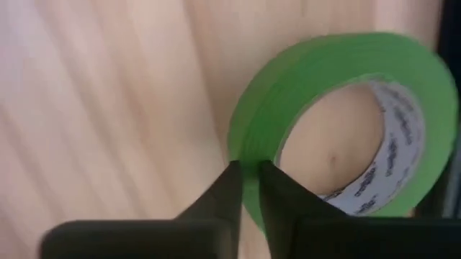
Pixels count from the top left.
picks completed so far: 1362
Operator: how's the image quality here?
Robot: Blurry and low-res.
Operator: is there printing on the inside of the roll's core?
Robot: Yes, there's dark printing on the inside of the core.
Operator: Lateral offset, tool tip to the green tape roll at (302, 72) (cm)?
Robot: right by 1.9 cm
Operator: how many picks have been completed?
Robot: 1362 picks have been completed.
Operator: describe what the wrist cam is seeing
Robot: A roll of green tape lies on a pale wood-grain surface, with the dark gripper fingers at the bottom edge.
